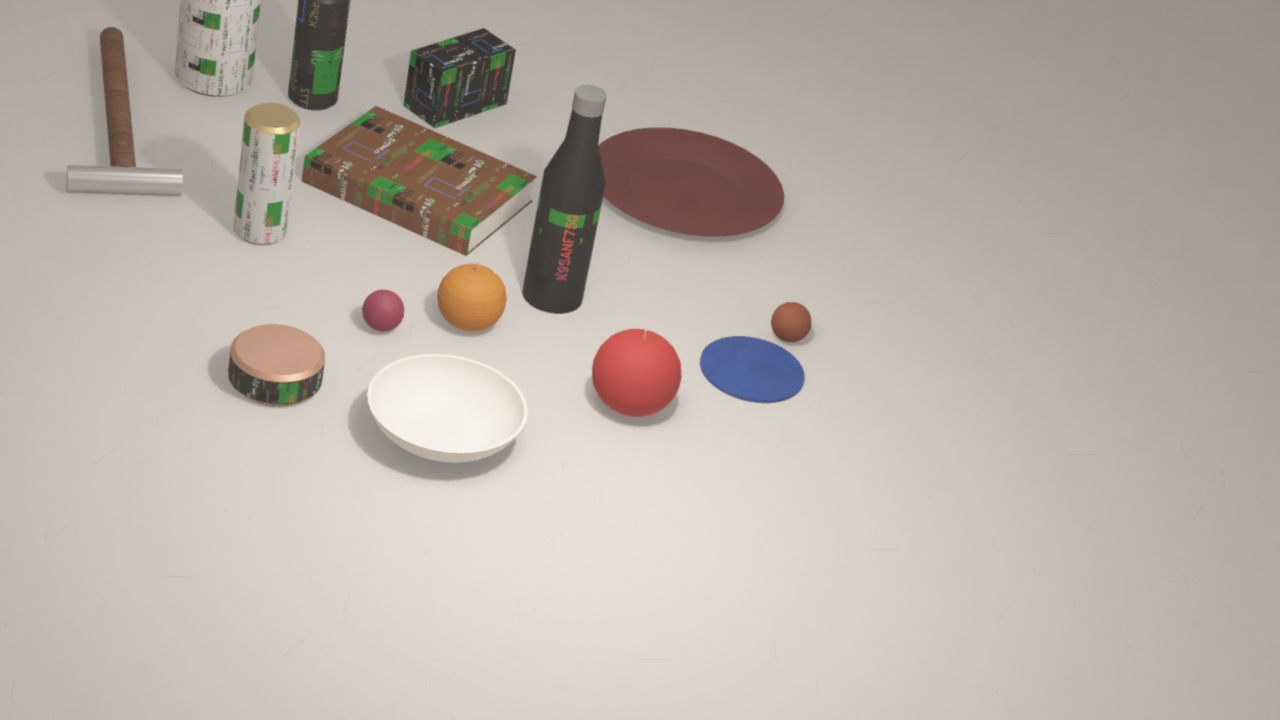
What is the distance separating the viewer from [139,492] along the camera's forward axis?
2.249 m

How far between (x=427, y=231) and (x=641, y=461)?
380 millimetres

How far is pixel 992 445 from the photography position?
2.520 m

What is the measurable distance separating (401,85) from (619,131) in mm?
240

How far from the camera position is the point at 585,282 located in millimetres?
2572

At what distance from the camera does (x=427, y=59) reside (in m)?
2.782

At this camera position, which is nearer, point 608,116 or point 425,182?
point 425,182

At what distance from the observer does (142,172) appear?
102.17 inches

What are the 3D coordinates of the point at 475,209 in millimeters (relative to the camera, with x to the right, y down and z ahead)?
(-163, -149, 2637)

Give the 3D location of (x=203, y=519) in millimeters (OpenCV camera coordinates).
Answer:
(-367, 134, 2235)

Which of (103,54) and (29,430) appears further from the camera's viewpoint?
(103,54)

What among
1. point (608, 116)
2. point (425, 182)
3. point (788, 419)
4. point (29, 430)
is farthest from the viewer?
point (608, 116)

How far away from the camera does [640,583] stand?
2.267 m

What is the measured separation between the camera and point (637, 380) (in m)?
2.407

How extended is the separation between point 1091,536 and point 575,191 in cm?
57.4

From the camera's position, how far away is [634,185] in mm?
2777

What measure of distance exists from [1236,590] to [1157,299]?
466mm
